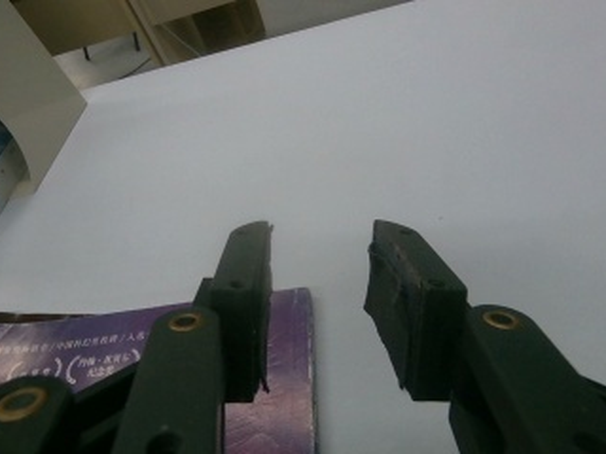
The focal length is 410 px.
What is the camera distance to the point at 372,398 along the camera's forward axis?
161 millimetres

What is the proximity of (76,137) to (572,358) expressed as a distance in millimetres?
407

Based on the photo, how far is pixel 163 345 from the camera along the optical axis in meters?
0.063

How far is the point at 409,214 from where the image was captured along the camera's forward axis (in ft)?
0.699

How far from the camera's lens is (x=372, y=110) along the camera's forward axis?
0.908 ft

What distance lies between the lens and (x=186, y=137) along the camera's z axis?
12.68 inches

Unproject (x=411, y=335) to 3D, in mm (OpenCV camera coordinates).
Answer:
(21, 21, 79)

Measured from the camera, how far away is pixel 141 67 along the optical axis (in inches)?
85.94

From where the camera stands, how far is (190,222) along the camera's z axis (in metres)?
0.255

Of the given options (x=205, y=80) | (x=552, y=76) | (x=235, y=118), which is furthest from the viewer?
(x=205, y=80)

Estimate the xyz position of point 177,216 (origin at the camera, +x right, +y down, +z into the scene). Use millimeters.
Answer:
(-82, -7, 262)

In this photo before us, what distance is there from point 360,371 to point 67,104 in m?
0.383

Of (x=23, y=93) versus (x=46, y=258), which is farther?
(x=23, y=93)

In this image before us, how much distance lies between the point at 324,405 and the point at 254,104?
0.237 m

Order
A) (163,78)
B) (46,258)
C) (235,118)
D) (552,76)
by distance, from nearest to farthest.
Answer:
(552,76)
(46,258)
(235,118)
(163,78)

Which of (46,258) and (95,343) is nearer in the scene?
(95,343)

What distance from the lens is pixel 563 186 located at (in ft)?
0.652

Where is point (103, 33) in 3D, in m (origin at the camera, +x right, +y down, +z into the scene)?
(-0.792, -0.770, 1.586)

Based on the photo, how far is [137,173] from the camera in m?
0.309

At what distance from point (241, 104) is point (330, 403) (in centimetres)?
24.4

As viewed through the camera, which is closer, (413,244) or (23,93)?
(413,244)

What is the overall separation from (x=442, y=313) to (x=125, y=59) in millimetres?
2648

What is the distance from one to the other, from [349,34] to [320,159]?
15.7 cm
